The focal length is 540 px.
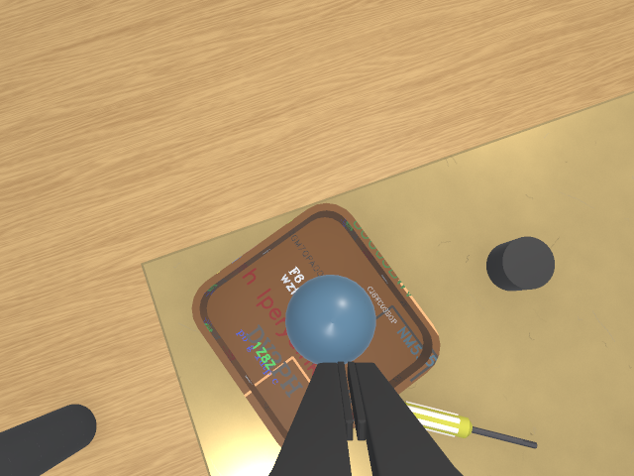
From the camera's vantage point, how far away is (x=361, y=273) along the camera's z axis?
379 mm

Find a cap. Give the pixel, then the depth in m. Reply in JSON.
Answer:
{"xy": [520, 264], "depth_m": 0.354}

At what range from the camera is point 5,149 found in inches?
44.65

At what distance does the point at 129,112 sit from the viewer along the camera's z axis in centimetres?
115.3

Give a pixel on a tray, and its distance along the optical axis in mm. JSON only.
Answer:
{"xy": [264, 295], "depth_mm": 375}

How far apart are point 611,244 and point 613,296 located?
0.123 ft

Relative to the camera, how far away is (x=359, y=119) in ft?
3.825

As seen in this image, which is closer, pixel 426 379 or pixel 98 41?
pixel 426 379

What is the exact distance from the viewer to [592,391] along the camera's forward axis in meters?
0.376

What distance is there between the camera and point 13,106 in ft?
3.764

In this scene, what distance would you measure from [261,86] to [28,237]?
1.911 ft

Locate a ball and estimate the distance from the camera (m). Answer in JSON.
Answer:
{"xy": [330, 319], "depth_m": 0.316}

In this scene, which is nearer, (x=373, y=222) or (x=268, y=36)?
(x=373, y=222)

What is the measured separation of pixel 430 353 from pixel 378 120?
0.884m

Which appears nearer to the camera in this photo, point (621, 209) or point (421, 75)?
point (621, 209)

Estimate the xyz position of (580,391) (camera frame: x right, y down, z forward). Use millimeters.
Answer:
(185, 107, 376)

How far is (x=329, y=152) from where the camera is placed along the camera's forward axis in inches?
45.43

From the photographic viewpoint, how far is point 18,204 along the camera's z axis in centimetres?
111.9

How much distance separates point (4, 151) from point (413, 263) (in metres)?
1.066

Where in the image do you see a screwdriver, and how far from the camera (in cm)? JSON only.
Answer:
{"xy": [457, 424], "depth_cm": 35.6}

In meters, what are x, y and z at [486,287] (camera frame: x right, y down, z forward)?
(0.122, 0.035, 0.384)
